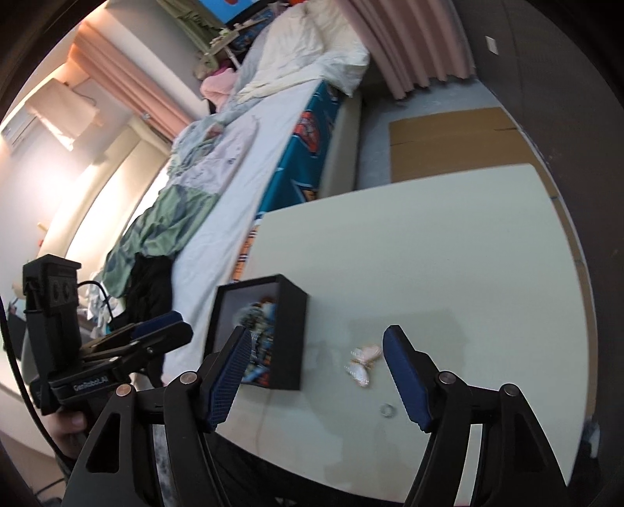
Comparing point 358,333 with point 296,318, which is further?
point 296,318

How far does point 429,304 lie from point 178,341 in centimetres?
22.2

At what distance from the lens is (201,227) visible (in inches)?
21.57

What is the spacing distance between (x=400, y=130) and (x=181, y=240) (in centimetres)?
113.6

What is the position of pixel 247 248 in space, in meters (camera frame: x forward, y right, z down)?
(0.415, -0.120, -0.036)

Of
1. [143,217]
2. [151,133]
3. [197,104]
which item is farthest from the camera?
[151,133]

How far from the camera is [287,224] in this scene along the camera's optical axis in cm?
37.7

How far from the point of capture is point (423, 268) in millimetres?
231

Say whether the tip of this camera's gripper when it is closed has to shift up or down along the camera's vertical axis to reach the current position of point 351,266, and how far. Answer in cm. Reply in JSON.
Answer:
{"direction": "up", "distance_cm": 3.9}

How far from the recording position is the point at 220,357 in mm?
88

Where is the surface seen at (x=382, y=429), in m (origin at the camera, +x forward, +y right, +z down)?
(0.175, 0.060, 0.145)

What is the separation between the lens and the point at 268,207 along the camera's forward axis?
0.460 meters

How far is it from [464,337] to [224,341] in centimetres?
26.8

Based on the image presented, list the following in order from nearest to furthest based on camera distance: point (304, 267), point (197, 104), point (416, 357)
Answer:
point (416, 357) < point (304, 267) < point (197, 104)

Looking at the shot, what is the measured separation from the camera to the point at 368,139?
1141mm

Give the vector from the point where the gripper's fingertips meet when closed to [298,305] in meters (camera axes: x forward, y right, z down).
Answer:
(0.137, -0.020, 0.004)

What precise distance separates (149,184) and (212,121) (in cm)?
138.1

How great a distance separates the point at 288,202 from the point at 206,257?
21.4 cm

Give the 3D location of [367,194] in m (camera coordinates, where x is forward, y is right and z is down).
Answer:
(0.319, 0.074, -0.103)

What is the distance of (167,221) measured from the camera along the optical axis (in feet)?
1.892

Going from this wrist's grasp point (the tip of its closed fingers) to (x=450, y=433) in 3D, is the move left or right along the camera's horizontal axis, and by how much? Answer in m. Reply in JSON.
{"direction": "right", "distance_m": 0.037}

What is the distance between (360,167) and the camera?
1063mm

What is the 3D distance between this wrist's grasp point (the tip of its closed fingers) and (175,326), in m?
0.111

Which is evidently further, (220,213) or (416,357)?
(220,213)

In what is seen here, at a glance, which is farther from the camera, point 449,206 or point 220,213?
point 220,213

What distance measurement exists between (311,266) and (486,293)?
0.693 ft

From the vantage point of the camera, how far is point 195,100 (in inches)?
60.25
